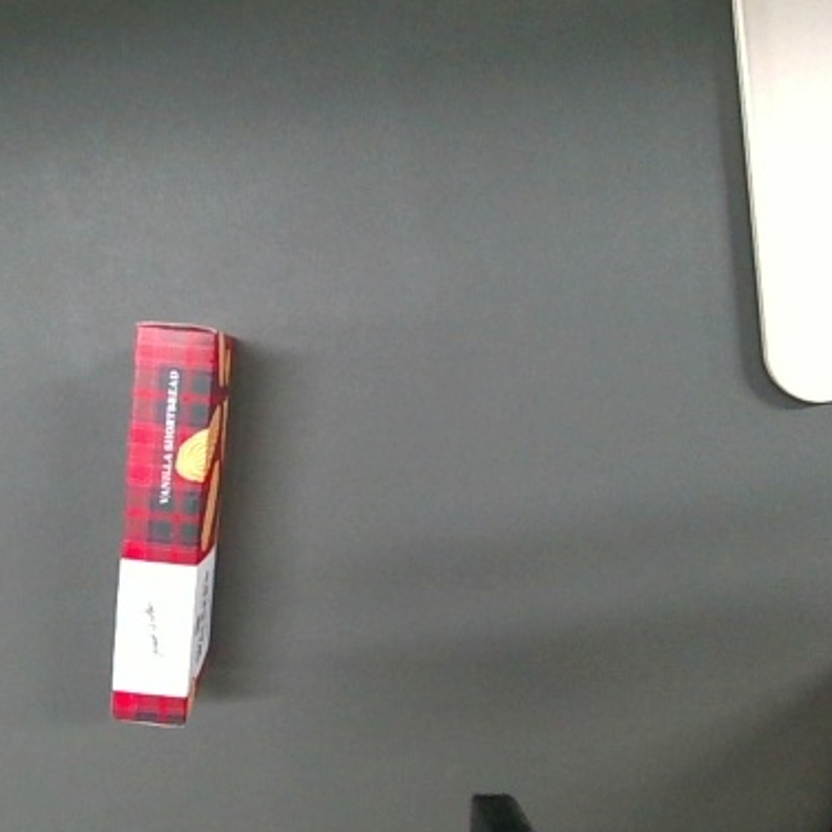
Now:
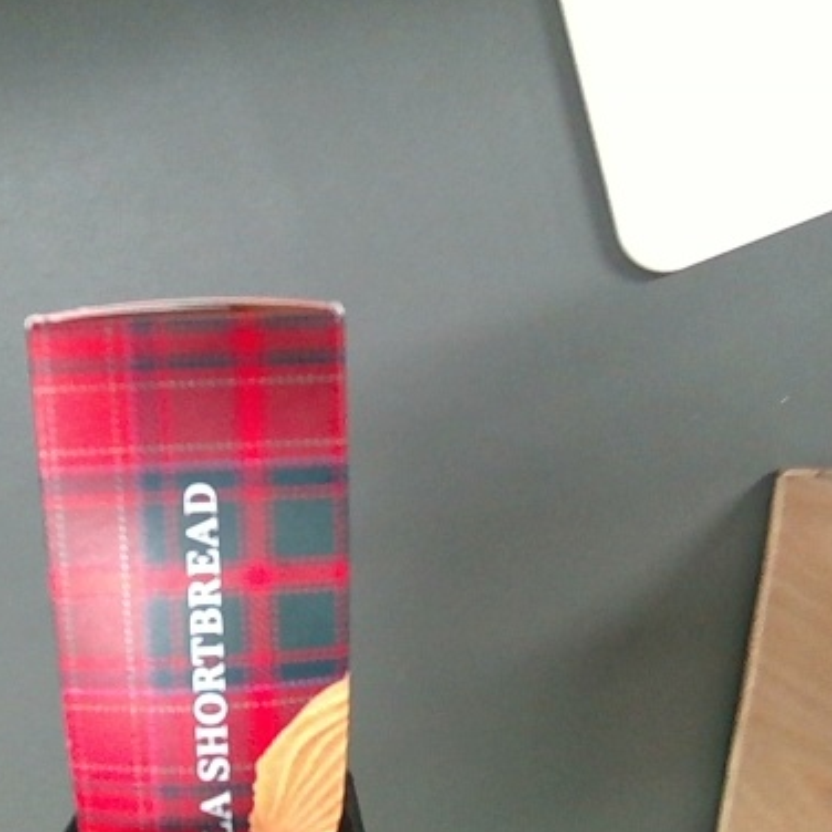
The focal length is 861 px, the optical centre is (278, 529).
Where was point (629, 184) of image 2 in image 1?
[784, 308]
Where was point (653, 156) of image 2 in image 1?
[815, 283]
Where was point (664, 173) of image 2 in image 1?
[824, 303]
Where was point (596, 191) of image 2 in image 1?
[747, 309]
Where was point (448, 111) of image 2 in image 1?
[608, 204]
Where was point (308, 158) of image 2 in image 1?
[459, 224]
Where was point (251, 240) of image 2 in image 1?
[386, 293]
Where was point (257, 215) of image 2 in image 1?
[397, 271]
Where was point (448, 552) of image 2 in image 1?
[525, 650]
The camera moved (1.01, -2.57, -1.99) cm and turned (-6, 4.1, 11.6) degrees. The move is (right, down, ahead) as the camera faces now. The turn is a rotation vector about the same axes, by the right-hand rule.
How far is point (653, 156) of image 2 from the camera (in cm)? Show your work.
Same point in image 1: (815, 283)
Lens distortion: small
Corrected for the turn = (815, 283) rotated by (6, -4.1, -11.6) degrees = (685, 96)
Disparity in y = 96 - 156 = -60 px
Pixels from centre = 96 - 529 = -433 px
Depth = (focal length * move down - pixels from centre * move ahead) / disparity = (861 * (-2.57) - (-433) * (-1.99)) / (-60) = (-2212.77 - 861.67) / (-60) = -3074.44 / (-60) = 51.2 cm
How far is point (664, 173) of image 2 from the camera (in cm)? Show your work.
Same point in image 1: (824, 303)
Lens distortion: small
Corrected for the turn = (824, 303) rotated by (6, -4.1, -11.6) degrees = (696, 115)
Disparity in y = 115 - 173 = -58 px
Pixels from centre = 115 - 529 = -414 px
Depth = (focal length * move down - pixels from centre * move ahead) / disparity = (861 * (-2.57) - (-414) * (-1.99)) / (-58) = (-2212.77 - 823.86) / (-58) = -3036.63 / (-58) = 52.4 cm
